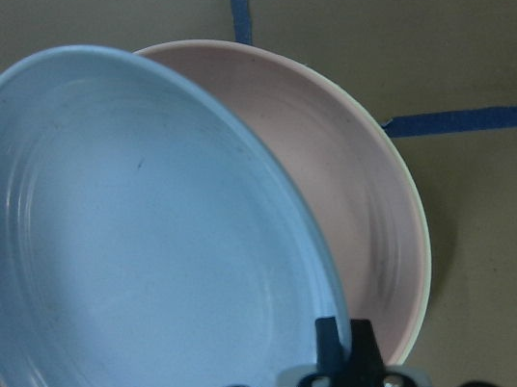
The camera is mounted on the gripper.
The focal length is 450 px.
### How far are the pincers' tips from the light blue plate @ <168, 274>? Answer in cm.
8.1 cm

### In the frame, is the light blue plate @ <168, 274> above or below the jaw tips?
above

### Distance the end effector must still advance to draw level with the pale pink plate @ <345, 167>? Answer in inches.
2.4 in

